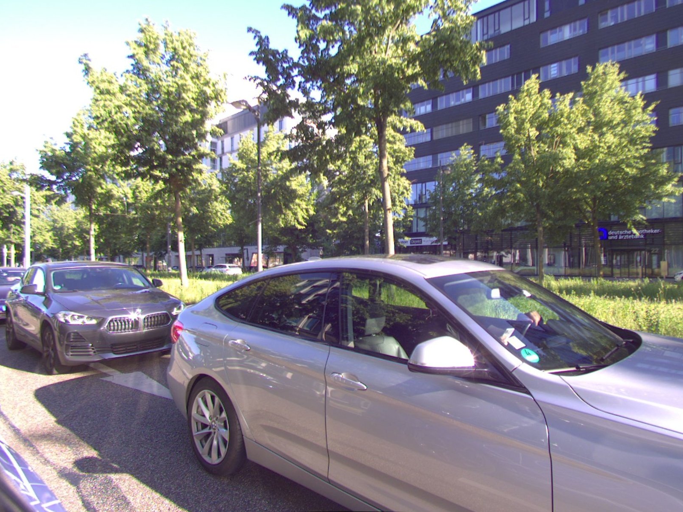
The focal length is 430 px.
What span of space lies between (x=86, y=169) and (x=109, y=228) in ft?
99.5

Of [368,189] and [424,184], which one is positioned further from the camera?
[424,184]

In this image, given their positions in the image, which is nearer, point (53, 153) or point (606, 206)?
point (53, 153)

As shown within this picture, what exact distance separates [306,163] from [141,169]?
7.90 m

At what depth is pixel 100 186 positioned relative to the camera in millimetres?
25615

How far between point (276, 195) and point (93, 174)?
36.8ft

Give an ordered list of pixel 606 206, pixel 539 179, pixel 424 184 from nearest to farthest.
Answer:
pixel 539 179, pixel 606 206, pixel 424 184

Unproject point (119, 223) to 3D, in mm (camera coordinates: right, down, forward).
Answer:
(-25954, -3698, 50693)

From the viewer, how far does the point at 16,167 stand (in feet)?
122

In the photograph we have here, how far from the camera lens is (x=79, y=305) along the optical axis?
5660 mm

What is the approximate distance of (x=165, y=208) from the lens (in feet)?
128

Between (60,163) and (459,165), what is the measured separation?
26.4m

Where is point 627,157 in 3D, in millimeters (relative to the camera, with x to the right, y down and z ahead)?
(16634, -5575, 24275)

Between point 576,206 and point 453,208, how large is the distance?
806 cm

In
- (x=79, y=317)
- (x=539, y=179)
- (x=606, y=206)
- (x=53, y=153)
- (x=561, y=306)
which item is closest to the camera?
(x=561, y=306)

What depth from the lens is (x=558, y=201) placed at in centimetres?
2665

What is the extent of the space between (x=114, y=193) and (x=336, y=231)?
1824 cm

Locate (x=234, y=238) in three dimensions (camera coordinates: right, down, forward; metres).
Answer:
(-13.65, -2.18, 54.99)

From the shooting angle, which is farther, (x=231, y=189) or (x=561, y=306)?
(x=231, y=189)

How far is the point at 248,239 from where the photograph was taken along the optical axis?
5205 cm

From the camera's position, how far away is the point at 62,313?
573 cm

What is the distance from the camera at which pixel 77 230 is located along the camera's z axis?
57889 mm

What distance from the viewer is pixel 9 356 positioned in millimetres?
7184
